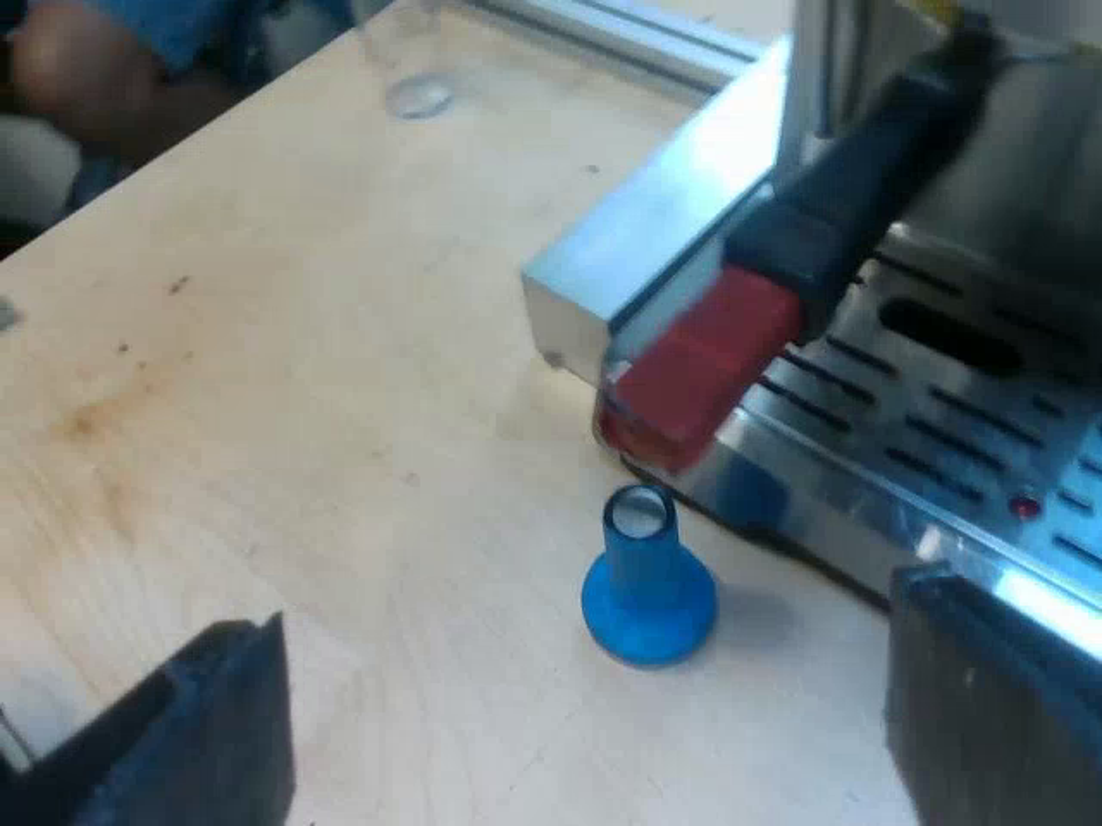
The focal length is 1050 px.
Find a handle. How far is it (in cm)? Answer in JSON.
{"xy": [861, 172], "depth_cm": 24.5}
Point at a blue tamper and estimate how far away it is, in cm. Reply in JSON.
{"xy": [646, 594], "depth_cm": 37.1}
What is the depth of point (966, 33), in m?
0.264
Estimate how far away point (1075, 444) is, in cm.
36.1
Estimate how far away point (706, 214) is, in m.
0.458
